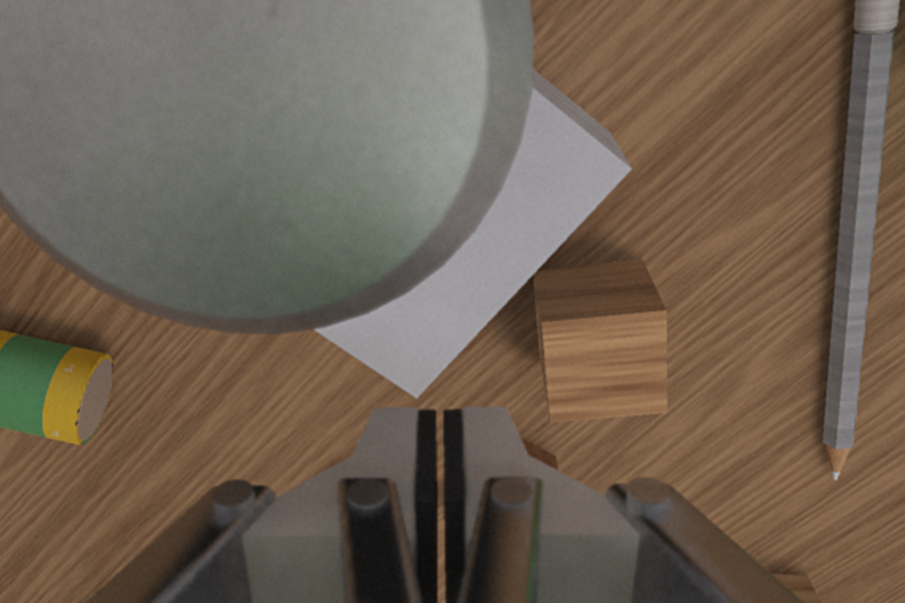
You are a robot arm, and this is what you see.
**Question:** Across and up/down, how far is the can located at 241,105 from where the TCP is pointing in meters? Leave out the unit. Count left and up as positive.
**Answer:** +0.017, +0.057

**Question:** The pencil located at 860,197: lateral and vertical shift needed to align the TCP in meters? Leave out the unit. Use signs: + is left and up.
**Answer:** -0.103, +0.005

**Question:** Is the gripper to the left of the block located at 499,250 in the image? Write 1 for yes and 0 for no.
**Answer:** 1

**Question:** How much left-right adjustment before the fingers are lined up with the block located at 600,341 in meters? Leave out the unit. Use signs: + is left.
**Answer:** -0.039

